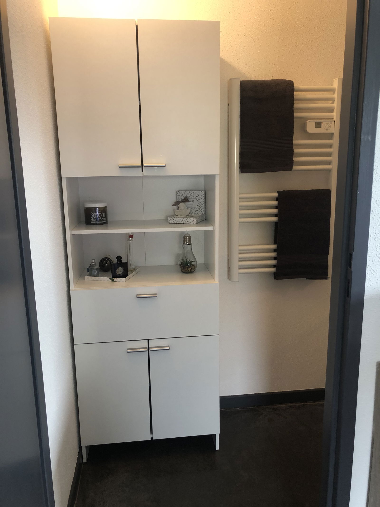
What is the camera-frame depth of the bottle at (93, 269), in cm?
180.1
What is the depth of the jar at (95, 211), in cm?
184.7
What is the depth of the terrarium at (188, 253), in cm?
187.3
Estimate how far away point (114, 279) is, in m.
1.83
